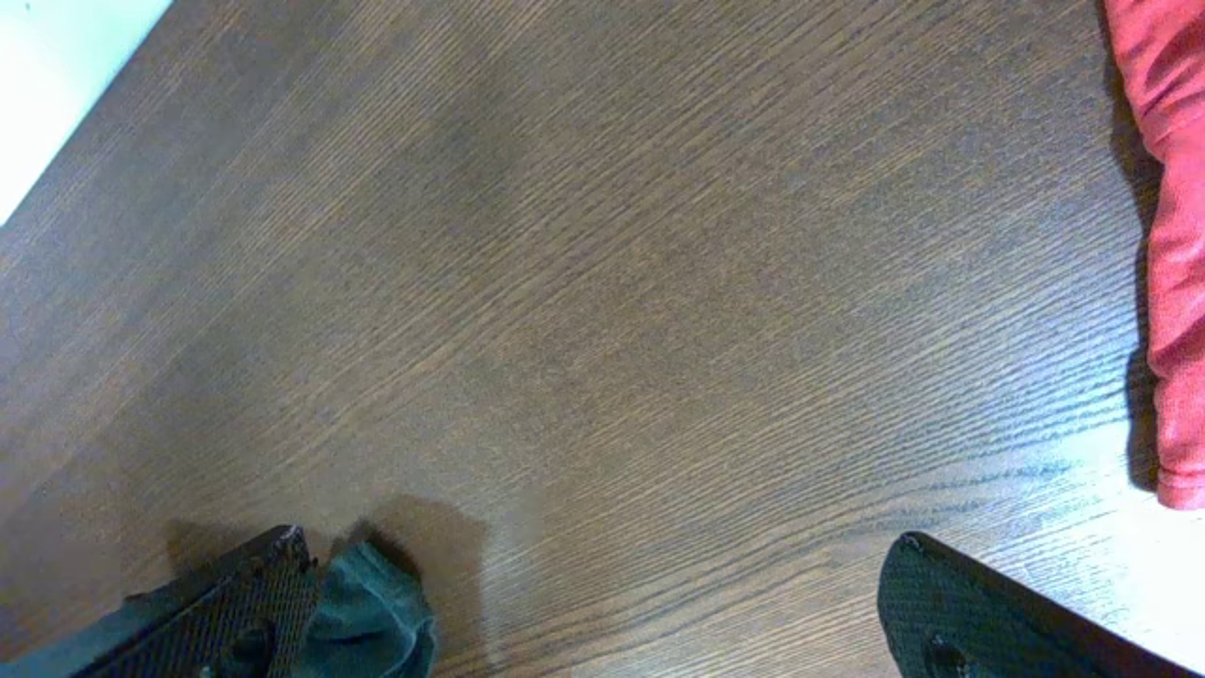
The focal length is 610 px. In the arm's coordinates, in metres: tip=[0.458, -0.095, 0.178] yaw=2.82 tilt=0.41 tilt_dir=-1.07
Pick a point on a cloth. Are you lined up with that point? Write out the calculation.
Cloth: pixel (1164, 63)
Where the gripper would land: (726, 355)
Gap right in the image ≈ 0.139 m
Gap up in the image ≈ 0.108 m
Image right, in the arm's axes = (cos(yaw), sin(yaw)) = (cos(2.82), sin(2.82)) = (-0.949, 0.316)
Image up, in the arm's axes = (-sin(yaw), cos(yaw)) = (-0.316, -0.949)
Move = gap right × image right + gap up × image up = 0.139 × (-0.949, 0.316) + 0.108 × (-0.316, -0.949) = (-0.166, -0.059) m
New position = tip + move = (0.458, -0.095) + (-0.166, -0.059) = (0.292, -0.154) m
Distance to move = √((-0.166)² + (-0.059)²) = 0.176 m
Lined up (within 0.02 m)? 0.176 ≥ 0.02, so no
